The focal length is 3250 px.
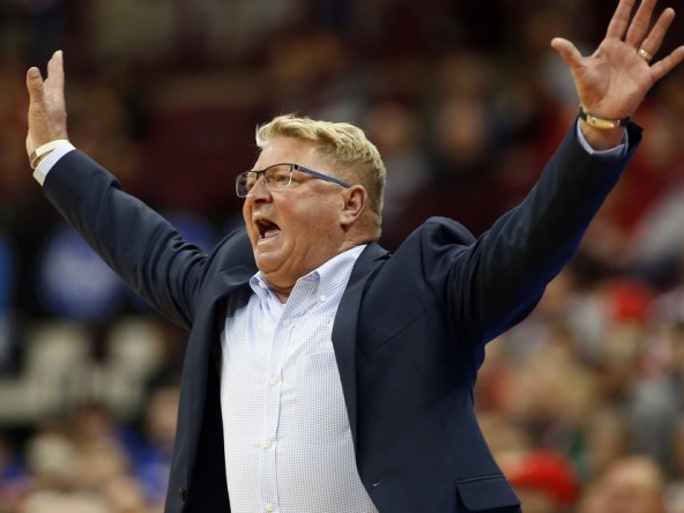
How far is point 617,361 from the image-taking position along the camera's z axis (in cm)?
1603

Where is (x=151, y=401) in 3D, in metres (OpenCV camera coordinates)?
(-1.13, 0.86, 19.30)

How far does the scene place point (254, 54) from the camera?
27.2 m

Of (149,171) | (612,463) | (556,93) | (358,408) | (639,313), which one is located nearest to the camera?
(358,408)

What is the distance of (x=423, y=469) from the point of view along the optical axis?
7223 millimetres

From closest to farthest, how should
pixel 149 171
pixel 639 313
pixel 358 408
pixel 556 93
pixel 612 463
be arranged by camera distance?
pixel 358 408, pixel 612 463, pixel 639 313, pixel 556 93, pixel 149 171

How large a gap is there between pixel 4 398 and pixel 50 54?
5.25 metres

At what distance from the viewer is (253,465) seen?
24.9ft

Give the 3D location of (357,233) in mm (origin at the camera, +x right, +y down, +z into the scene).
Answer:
(39, -56, 8156)

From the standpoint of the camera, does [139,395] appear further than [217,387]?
Yes

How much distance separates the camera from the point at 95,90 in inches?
1025

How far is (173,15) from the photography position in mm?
29577

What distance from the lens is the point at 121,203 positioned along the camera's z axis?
28.8ft

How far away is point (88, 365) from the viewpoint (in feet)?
74.3

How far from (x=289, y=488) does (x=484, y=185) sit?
1340cm

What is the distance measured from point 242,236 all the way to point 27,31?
20.8 m

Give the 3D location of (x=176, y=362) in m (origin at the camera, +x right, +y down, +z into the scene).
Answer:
(-1.01, 0.65, 19.91)

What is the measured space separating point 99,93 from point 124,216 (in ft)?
56.2

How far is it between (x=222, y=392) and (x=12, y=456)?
45.7 feet

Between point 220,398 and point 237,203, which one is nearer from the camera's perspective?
point 220,398

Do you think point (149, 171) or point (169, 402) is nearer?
point (169, 402)

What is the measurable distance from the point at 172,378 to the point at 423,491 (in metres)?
12.2

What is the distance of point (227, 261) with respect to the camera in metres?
8.27
